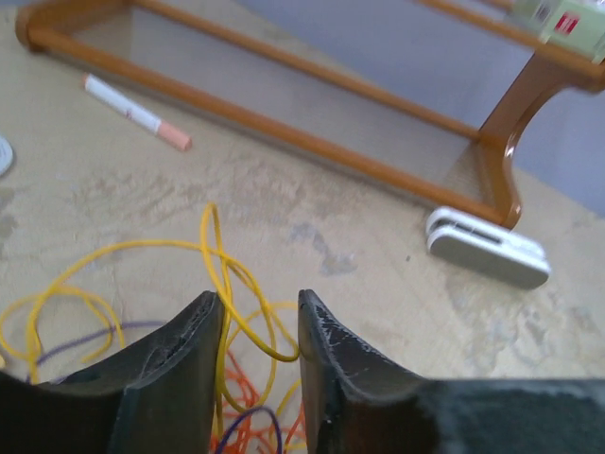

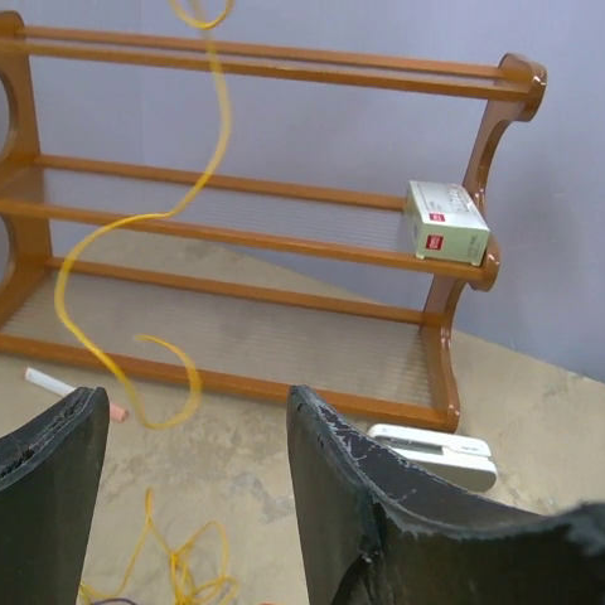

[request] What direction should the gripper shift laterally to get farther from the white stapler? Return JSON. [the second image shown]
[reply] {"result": "left"}
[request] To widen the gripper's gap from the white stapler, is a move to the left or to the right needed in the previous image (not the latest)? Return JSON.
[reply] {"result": "left"}
